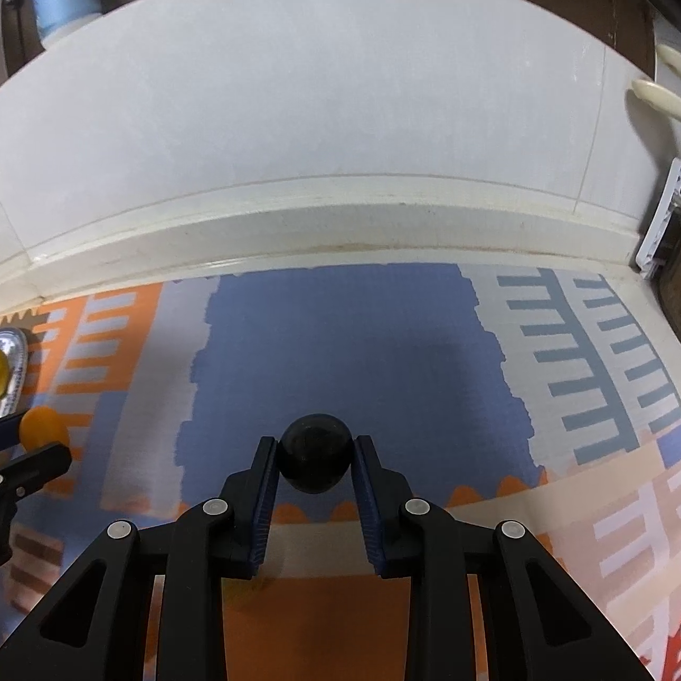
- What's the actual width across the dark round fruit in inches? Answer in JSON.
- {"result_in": 1.0}
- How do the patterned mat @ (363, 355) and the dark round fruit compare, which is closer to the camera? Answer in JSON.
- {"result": "dark round fruit"}
